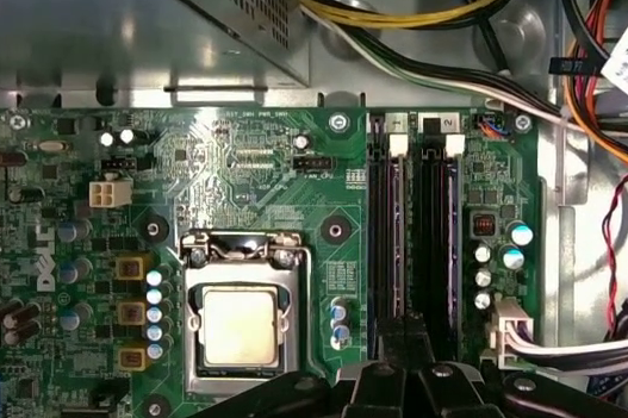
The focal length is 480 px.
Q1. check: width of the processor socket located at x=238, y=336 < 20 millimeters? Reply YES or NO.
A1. NO.

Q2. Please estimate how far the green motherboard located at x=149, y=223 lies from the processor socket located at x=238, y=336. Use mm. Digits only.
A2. 58

